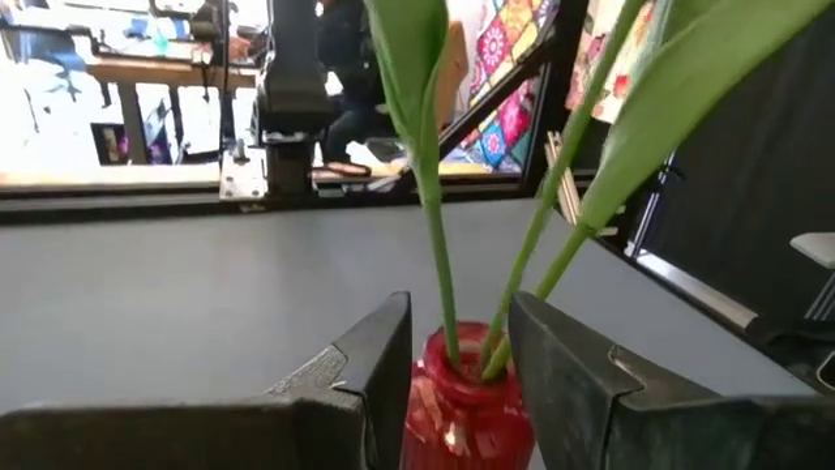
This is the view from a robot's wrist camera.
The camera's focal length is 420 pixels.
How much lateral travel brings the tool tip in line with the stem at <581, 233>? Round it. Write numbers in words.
Right by three centimetres

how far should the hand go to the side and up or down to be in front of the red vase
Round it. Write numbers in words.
Right by zero centimetres / down by four centimetres

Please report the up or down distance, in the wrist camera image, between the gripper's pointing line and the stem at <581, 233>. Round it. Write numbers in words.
Up by two centimetres

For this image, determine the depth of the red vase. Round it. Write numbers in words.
Thirteen centimetres

